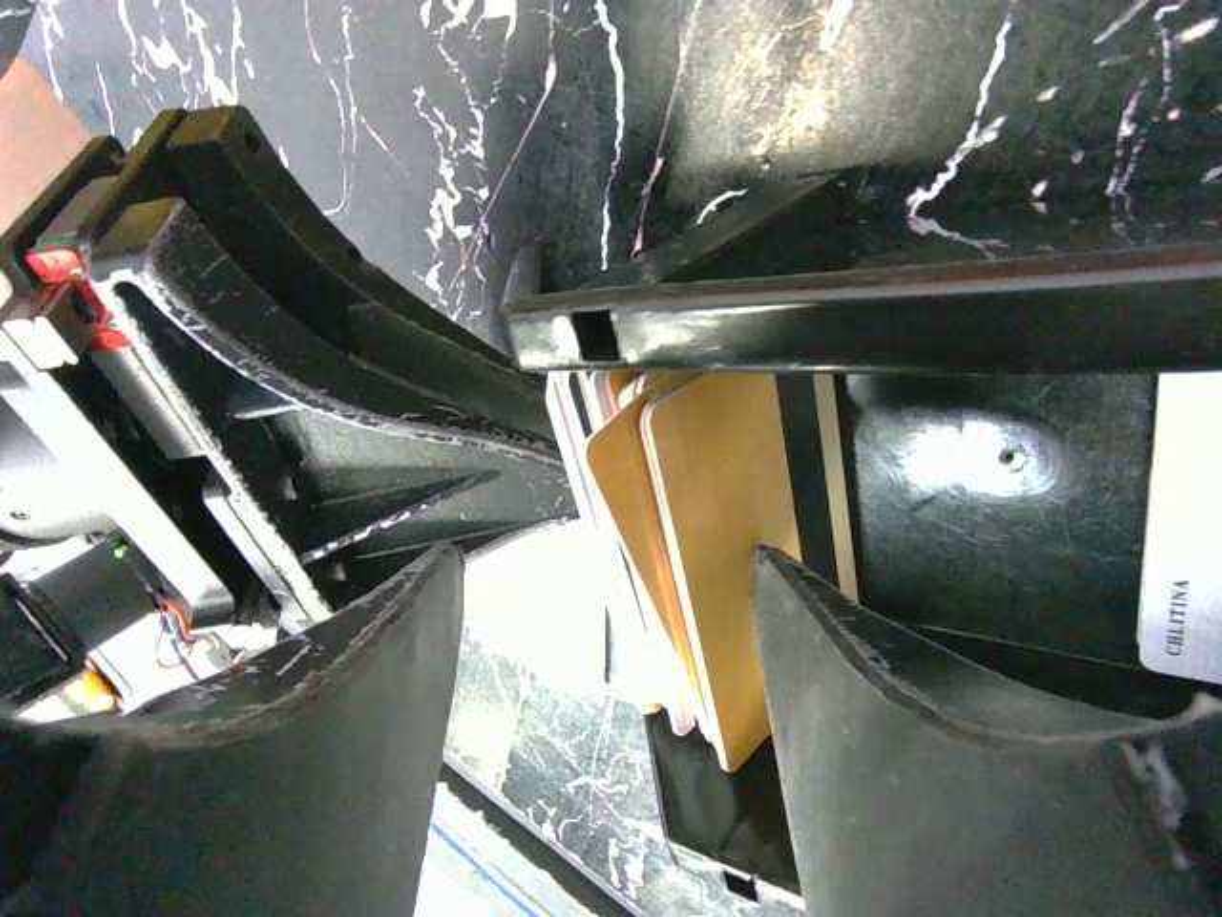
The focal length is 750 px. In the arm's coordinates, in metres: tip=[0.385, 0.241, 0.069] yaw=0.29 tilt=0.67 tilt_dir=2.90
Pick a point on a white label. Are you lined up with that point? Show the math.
White label: pixel (1180, 564)
Going straight down, the gripper lands at: (609, 564)
Offset right in the picture ≈ 0.093 m
Offset up in the picture ≈ 0.006 m
Picture right, in the arm's axes = (cos(yaw), sin(yaw)) = (cos(0.29), sin(0.29)) = (0.958, 0.286)
Picture up, in the arm's axes = (-sin(yaw), cos(yaw)) = (-0.286, 0.958)
Move = offset right × picture right + offset up × picture up = 0.093 × (0.958, 0.286) + 0.006 × (-0.286, 0.958) = (0.087, 0.032) m
New position = tip + move = (0.385, 0.241) + (0.087, 0.032) = (0.472, 0.273) m
Distance to move = √(0.087² + 0.032²) = 0.093 m
Lined up (within 0.02 m)? 0.093 ≥ 0.02, so no
